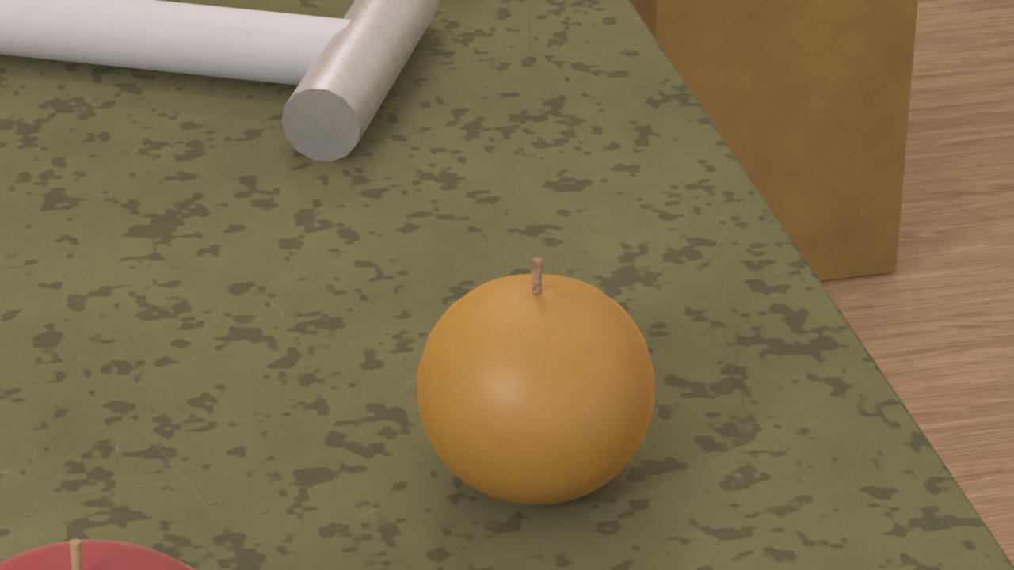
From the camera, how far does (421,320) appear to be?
893mm

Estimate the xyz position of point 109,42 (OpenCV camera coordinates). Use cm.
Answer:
(-13.8, -8.4, 103.0)

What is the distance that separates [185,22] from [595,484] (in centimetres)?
30.7

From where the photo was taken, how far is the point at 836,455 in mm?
828

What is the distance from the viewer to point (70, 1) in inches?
40.76

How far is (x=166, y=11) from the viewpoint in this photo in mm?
1029

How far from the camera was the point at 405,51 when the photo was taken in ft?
3.369

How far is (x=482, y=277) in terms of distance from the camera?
916 mm

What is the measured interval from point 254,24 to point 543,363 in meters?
0.290

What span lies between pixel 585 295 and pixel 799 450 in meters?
0.086

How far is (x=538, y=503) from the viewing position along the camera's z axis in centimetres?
79.4

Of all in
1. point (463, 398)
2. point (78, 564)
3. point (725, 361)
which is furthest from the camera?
point (725, 361)

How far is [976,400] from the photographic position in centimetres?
224.1

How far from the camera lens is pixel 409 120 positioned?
101.1 centimetres

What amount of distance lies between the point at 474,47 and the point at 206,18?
0.329ft

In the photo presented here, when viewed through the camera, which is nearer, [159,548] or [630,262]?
[159,548]

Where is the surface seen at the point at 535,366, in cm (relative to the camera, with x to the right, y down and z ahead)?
(0.7, 2.1, 77.1)

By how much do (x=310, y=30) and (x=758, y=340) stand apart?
0.728 ft

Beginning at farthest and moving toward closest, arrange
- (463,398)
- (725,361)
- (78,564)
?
(725,361)
(463,398)
(78,564)

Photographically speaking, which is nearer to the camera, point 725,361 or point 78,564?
point 78,564

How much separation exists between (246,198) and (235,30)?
85 mm

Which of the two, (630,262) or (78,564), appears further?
(630,262)

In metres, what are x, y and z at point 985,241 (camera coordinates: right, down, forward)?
(0.398, -0.037, 2.462)
